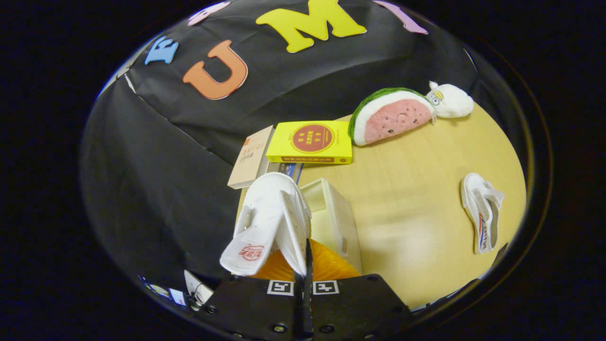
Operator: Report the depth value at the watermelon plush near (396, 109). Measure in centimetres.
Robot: 34.3
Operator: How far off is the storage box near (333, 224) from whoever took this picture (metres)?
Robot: 0.226
